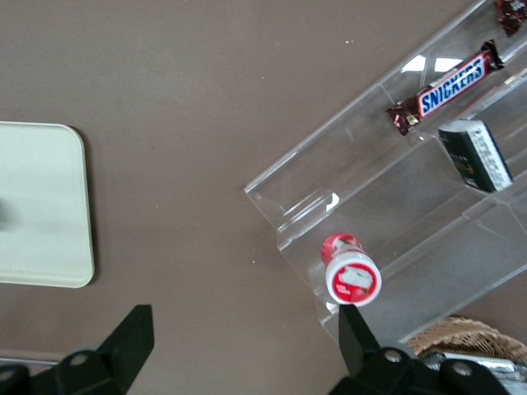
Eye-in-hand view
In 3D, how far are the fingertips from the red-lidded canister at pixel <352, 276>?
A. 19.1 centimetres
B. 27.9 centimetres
A
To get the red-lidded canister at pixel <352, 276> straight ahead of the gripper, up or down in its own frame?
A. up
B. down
B
